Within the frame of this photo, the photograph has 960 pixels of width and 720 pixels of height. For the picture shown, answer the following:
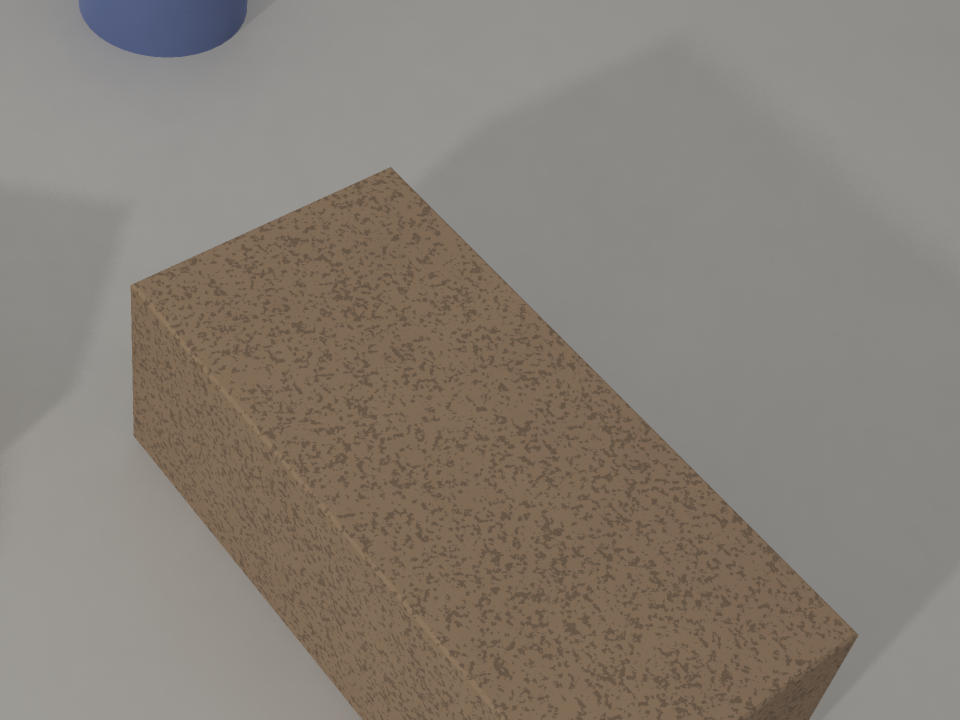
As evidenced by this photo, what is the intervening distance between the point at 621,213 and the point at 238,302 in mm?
180

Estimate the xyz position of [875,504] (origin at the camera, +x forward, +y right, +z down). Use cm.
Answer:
(52.9, 12.0, 4.4)

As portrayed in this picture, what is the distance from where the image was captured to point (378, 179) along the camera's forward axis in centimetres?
49.3

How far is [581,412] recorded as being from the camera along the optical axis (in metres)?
0.449

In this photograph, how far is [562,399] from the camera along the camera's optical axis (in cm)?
45.1

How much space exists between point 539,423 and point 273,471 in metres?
0.068

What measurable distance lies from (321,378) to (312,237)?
0.162ft

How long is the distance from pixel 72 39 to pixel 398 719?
29.3cm

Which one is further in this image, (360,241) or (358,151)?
(358,151)

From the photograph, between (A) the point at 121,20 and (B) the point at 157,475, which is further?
(A) the point at 121,20

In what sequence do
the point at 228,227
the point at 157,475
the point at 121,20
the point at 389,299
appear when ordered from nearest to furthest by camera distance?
the point at 389,299
the point at 157,475
the point at 228,227
the point at 121,20

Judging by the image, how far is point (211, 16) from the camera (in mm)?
607

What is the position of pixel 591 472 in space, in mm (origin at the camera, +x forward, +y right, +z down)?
(437, 28, 28)

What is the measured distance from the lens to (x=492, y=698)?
392 mm

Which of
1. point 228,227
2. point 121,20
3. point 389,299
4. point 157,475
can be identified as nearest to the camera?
point 389,299

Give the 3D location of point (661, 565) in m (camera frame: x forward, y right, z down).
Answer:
(0.422, 0.044, 0.050)

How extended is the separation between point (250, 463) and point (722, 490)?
0.506 ft

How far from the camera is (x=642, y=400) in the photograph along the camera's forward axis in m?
0.542

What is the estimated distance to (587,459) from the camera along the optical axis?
44.0 cm

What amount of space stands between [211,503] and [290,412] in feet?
0.185

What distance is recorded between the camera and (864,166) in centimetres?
62.7

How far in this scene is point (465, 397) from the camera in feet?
1.466
